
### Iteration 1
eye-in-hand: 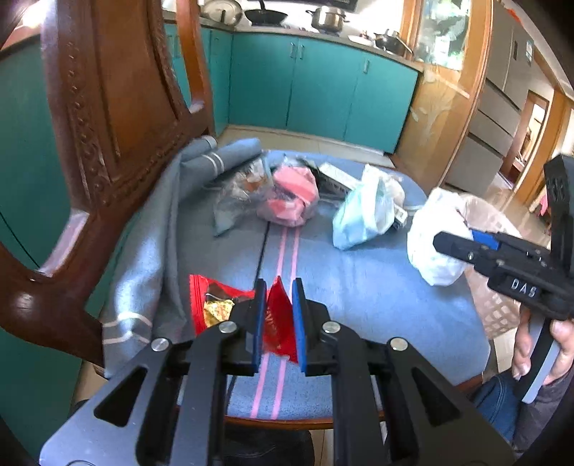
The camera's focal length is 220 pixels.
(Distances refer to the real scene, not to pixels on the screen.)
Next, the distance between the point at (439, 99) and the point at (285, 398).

approximately 151.5 cm

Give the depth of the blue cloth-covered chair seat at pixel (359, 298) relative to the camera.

approximately 19.7 cm

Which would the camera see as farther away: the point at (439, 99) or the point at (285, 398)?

the point at (439, 99)

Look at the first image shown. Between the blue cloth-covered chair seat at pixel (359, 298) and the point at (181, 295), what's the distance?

approximately 16.7 cm

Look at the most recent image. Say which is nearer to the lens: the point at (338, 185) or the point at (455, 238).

the point at (455, 238)


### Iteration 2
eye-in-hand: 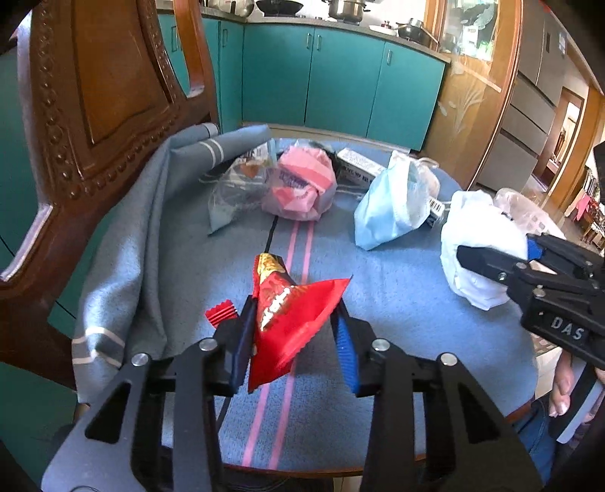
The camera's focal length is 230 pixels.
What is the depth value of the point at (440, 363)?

approximately 6.1 cm


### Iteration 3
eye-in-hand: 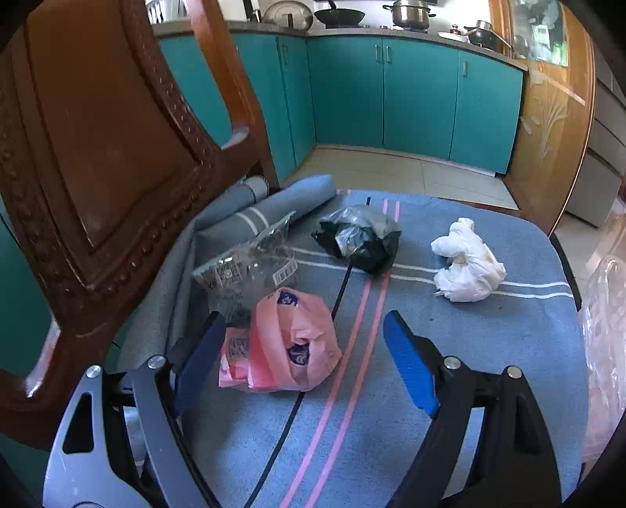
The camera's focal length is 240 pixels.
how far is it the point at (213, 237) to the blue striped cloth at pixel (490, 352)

approximately 24.0 cm

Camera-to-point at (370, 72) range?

approximately 102.1 cm

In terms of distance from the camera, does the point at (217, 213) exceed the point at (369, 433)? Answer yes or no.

yes


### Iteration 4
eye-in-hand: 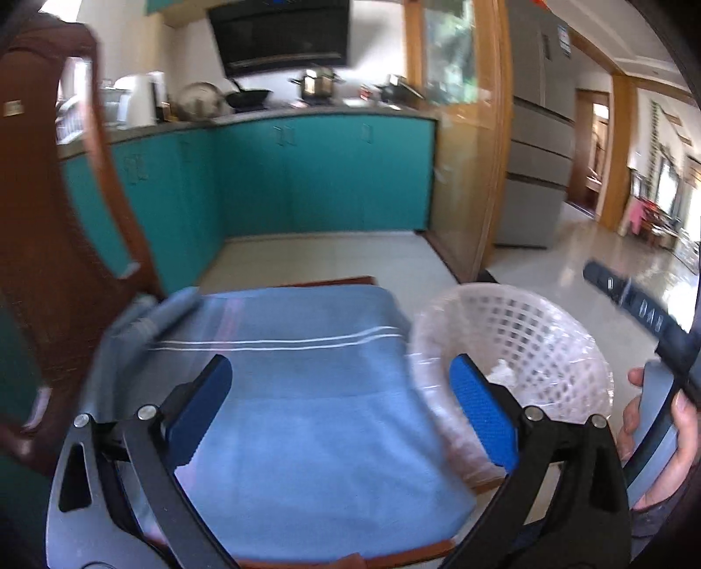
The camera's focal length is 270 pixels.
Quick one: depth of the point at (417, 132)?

approximately 135.1 cm

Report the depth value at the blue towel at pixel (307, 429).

approximately 24.3 cm

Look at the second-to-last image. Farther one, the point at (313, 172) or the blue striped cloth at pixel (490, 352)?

the point at (313, 172)

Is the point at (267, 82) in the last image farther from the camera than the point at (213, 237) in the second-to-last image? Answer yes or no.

yes

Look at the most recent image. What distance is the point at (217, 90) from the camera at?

approximately 132.0 cm

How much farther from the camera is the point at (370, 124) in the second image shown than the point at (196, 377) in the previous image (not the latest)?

129.2 cm

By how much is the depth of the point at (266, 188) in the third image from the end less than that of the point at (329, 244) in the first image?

5.3 cm

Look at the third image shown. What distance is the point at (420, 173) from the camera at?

approximately 118.5 cm

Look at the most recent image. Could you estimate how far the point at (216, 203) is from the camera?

approximately 142.2 cm

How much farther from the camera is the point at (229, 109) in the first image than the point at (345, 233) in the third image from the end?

117.8 cm

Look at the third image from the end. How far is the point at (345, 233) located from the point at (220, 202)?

approximately 11.9 cm

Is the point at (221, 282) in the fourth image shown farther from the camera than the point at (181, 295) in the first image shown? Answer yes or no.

yes

